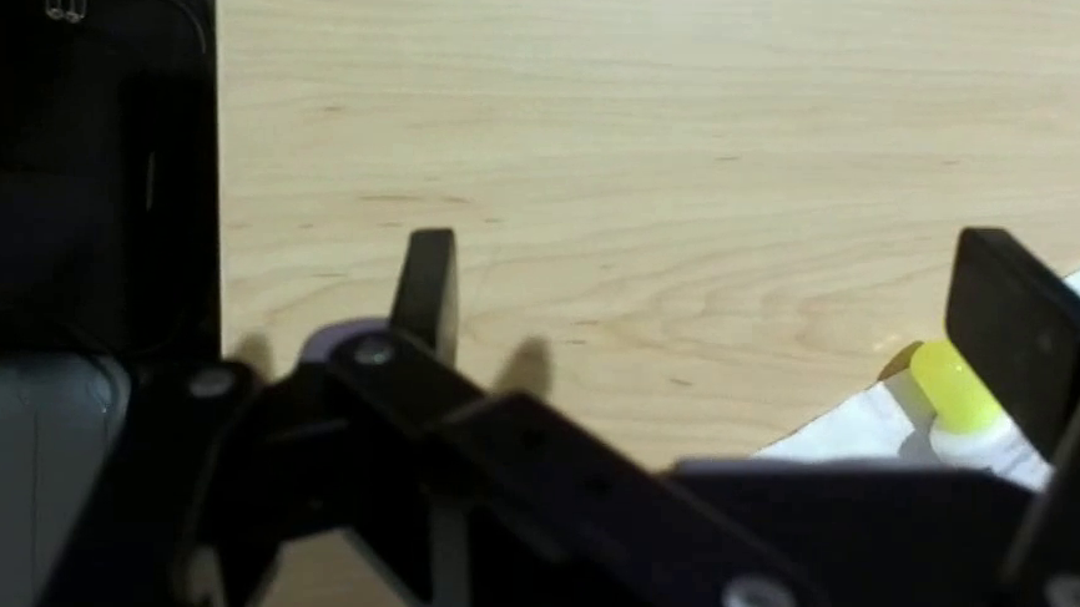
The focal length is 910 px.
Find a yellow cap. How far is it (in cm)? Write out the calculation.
Pixel: (967, 408)
Edge pixels: (918, 349), (981, 429)
Size in pixels = √((981 - 918)² + (429 - 349)²) = 102 px
True size ≈ 3.5 cm
Depth = focal length · true size / size in pixels = 910 · 3.5 / 102 = 31.2 cm
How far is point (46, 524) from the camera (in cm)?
86.4
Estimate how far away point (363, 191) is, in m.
0.31
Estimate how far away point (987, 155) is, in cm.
33.9
